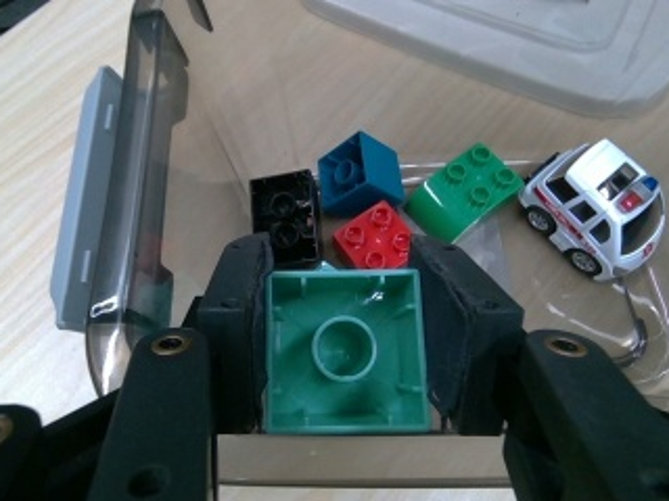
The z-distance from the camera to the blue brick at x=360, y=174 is 22.9 cm.
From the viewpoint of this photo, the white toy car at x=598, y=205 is 20.6 cm away.
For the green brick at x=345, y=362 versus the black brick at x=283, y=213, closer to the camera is the green brick.
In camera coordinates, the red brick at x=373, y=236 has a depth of 22.1 cm.
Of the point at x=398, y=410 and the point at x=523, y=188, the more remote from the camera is the point at x=523, y=188.
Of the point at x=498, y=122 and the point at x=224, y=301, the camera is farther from the point at x=498, y=122.
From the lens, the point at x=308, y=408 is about 9.1 cm away.
